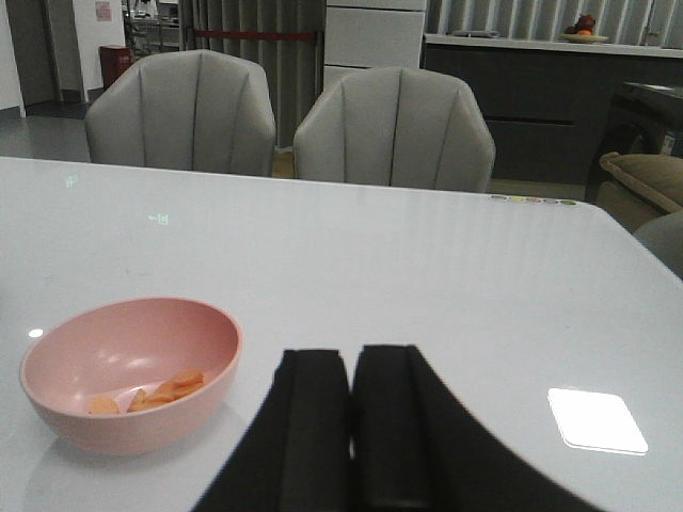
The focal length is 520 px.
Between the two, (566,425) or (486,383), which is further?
(486,383)

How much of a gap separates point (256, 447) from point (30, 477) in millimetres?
312

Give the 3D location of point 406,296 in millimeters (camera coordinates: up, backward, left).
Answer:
(-55, -551, -71)

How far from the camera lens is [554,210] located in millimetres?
838

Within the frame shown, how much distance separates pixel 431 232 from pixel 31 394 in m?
0.535

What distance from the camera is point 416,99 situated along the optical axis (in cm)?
129.2

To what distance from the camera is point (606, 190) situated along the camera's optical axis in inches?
61.10

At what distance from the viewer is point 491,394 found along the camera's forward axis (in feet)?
1.349

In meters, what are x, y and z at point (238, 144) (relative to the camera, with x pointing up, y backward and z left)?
(0.250, -1.331, 0.254)

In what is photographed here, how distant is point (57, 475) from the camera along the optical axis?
318 mm

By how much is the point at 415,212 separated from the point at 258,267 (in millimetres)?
299

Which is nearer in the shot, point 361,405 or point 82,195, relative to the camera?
point 361,405

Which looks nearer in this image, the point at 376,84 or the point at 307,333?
the point at 307,333

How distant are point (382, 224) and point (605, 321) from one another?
31.4cm

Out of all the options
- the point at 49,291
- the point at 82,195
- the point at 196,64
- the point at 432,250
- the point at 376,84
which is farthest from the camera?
the point at 196,64

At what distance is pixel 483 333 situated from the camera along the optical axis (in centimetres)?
49.3

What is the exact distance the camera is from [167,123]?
1.374 meters

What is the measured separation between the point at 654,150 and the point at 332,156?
1.067 meters

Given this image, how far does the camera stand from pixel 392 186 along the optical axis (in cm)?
133.4

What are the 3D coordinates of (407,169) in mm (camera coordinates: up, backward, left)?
(185, -1310, -171)

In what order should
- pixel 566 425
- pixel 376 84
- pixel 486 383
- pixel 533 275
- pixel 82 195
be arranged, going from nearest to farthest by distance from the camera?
pixel 566 425 < pixel 486 383 < pixel 533 275 < pixel 82 195 < pixel 376 84

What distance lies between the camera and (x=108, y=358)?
36.7 cm

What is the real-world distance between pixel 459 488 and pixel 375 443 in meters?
0.016
